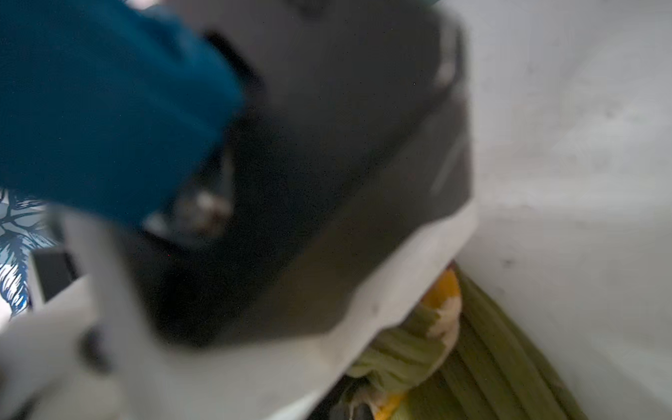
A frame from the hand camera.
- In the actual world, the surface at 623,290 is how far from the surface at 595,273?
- 0.007 m.
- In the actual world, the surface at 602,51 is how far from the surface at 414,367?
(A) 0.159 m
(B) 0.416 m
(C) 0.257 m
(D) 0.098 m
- (D) 0.098 m
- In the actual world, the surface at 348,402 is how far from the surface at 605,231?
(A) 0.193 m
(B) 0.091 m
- (B) 0.091 m
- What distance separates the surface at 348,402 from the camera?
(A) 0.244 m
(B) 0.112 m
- (B) 0.112 m
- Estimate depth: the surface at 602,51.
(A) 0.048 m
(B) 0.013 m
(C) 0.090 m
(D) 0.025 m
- (C) 0.090 m
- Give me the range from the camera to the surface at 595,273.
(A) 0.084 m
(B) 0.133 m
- (A) 0.084 m
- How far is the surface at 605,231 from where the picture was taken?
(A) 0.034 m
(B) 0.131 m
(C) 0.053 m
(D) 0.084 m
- (D) 0.084 m
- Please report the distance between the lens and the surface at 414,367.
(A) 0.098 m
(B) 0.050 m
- (A) 0.098 m
